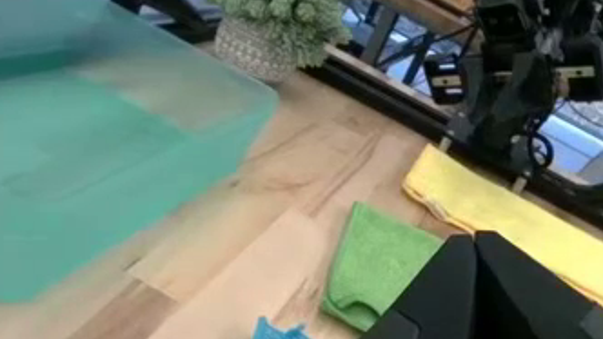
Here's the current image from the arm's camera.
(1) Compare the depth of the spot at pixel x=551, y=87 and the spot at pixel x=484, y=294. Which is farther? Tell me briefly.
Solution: It's the spot at pixel x=551, y=87.
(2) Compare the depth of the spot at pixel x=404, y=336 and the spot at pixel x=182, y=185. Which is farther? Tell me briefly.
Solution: It's the spot at pixel x=182, y=185.
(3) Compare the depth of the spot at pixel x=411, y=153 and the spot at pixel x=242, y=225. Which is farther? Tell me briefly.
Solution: It's the spot at pixel x=411, y=153.
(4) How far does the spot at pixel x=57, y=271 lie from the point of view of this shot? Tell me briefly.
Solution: Approximately 306 millimetres.
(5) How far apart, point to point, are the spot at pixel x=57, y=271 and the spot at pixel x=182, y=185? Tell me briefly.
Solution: Close to 98 millimetres.
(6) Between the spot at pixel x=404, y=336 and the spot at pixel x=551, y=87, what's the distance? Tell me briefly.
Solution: That's roughly 533 millimetres.
